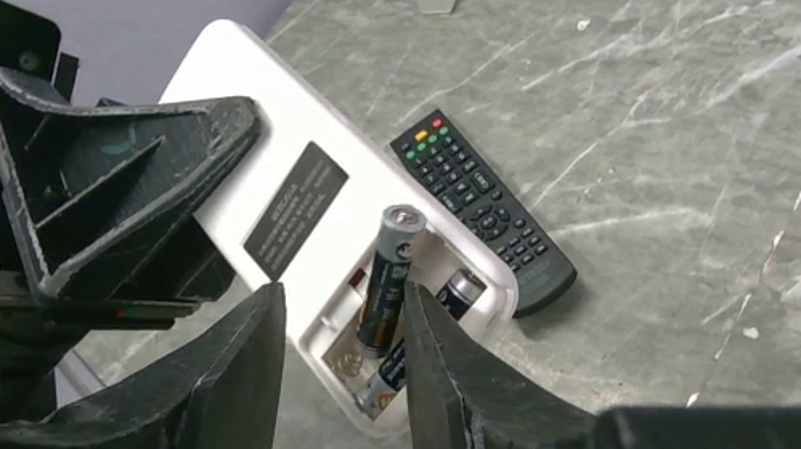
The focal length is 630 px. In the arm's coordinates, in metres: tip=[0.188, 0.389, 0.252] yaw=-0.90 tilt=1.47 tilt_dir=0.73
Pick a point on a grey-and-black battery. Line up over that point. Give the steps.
Grey-and-black battery: at (405, 223)
Going straight down, the gripper lands at: (360, 313)
Error right in the image ~ 0.023 m
Error up in the image ~ 0.008 m
Image right, in the arm's axes = (cos(yaw), sin(yaw)) = (cos(-0.90), sin(-0.90)) = (0.622, -0.783)
Image up, in the arm's axes = (-sin(yaw), cos(yaw)) = (0.783, 0.622)
Move = error right * image right + error up * image up = 0.023 * (0.622, -0.783) + 0.008 * (0.783, 0.622) = (0.021, -0.013) m
Goal = tip + move = (0.188, 0.389) + (0.021, -0.013) = (0.209, 0.376) m
Length of the move = sqrt(0.021**2 + (-0.013)**2) = 0.025 m
Lined up to begin with (within 0.02 m)? 0.025 >= 0.02, so no
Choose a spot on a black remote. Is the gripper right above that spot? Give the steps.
Black remote: at (434, 151)
Going straight down, the gripper lands at: (360, 313)
Error right in the image ~ -0.058 m (as if seen from straight overhead; perspective puts the point's pixel right of the landing spot)
Error up in the image ~ 0.227 m
Image right, in the arm's axes = (cos(yaw), sin(yaw)) = (cos(-0.90), sin(-0.90)) = (0.622, -0.783)
Image up, in the arm's axes = (-sin(yaw), cos(yaw)) = (0.783, 0.622)
Move = error right * image right + error up * image up = -0.058 * (0.622, -0.783) + 0.227 * (0.783, 0.622) = (0.142, 0.187) m
Goal = tip + move = (0.188, 0.389) + (0.142, 0.187) = (0.330, 0.576) m
Length of the move = sqrt(0.142**2 + 0.187**2) = 0.235 m
Lined up (within 0.02 m)? 0.235 >= 0.02, so no
